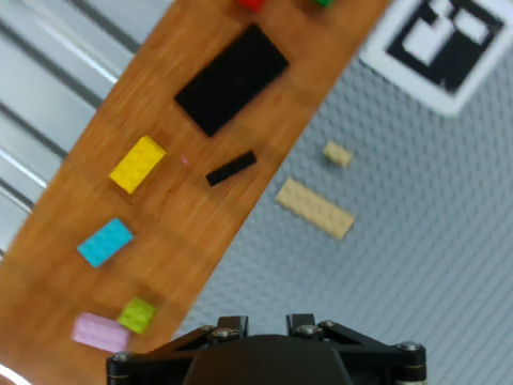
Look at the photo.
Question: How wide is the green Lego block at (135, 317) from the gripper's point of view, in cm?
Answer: Roughly 1.8 cm.

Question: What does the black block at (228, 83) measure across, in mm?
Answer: Best guess: 30 mm.

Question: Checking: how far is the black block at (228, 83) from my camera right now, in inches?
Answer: The black block at (228, 83) sits about 11.1 in away.

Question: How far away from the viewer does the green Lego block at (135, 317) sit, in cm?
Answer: It's 31.0 cm away.

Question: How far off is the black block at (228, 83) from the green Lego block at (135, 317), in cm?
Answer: Straight line: 15.8 cm.

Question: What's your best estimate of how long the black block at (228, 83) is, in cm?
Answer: Probably 6.4 cm.

